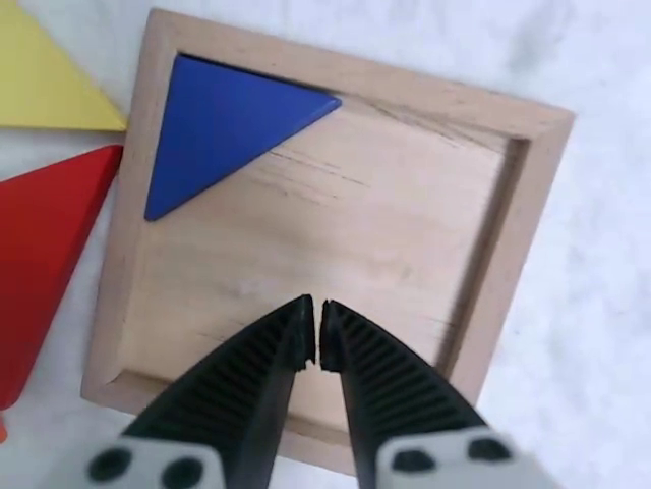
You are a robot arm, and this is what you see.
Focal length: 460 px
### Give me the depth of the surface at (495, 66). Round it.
approximately 13 cm

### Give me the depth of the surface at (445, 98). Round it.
approximately 13 cm

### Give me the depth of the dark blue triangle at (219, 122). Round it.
approximately 13 cm

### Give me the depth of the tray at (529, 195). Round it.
approximately 14 cm

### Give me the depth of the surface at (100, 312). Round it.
approximately 15 cm

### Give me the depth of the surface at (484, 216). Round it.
approximately 14 cm

